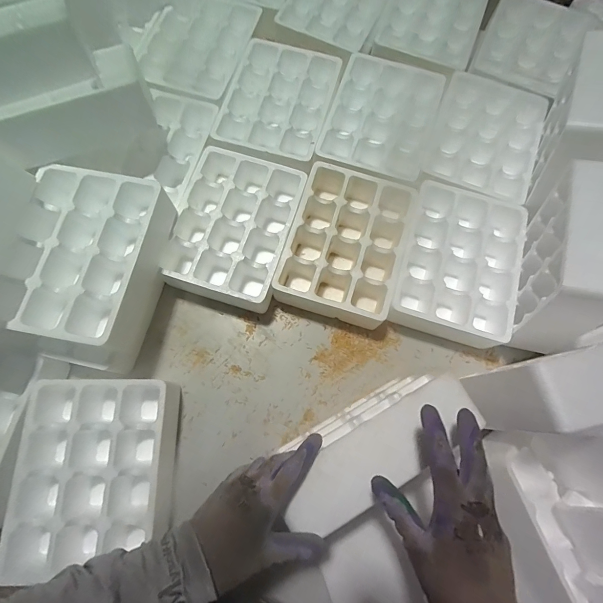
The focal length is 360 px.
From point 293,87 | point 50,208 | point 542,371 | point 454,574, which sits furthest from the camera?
point 293,87

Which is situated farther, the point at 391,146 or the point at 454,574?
the point at 391,146

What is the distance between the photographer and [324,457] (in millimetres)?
372

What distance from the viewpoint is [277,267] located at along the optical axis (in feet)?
1.812

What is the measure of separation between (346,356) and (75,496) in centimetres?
43.7

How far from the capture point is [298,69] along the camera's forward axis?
0.666m

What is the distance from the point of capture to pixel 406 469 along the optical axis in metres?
0.368

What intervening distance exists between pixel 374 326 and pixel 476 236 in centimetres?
22.3

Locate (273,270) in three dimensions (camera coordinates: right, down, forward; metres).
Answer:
(-0.044, -0.047, 0.550)

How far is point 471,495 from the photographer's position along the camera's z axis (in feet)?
0.958

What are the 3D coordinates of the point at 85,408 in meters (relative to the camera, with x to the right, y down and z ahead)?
(-0.322, 0.159, 0.528)

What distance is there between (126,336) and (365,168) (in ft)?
1.569

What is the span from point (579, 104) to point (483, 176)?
0.575 ft

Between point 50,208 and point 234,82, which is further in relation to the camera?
point 234,82

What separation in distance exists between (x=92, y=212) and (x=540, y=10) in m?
0.950

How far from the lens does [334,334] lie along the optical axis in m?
0.599

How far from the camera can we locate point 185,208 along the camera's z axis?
1.890 ft

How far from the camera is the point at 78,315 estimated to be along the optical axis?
456 millimetres

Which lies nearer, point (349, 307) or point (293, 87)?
point (349, 307)

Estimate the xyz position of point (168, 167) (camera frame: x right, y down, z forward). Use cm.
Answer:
(-23.1, -23.2, 61.6)

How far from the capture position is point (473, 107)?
0.659m

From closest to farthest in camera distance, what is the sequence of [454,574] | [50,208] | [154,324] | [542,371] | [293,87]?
1. [454,574]
2. [542,371]
3. [50,208]
4. [154,324]
5. [293,87]

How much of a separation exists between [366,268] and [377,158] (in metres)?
0.196
